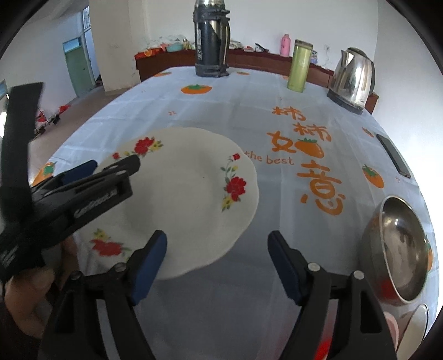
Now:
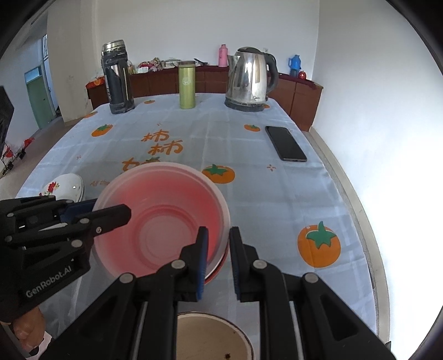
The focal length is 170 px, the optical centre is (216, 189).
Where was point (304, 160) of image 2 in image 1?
[409, 176]
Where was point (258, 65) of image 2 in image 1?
[366, 71]
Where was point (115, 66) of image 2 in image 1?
[214, 23]
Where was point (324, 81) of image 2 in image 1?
[380, 91]
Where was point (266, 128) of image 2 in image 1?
[377, 136]
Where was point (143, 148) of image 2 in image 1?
[283, 123]
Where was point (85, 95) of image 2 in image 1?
[133, 65]
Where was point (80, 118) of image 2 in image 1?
[124, 89]
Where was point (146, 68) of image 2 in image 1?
hidden
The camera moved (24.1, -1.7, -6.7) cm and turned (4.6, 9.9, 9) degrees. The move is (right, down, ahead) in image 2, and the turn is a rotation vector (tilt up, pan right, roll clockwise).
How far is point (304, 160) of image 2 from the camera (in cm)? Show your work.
Same point in image 1: (409, 176)
Lens distortion: too large to triangulate
Estimated depth ≈ 36.8 cm
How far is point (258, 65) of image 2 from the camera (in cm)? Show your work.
Same point in image 1: (366, 71)
Lens distortion: too large to triangulate
Estimated depth ≈ 46.2 cm
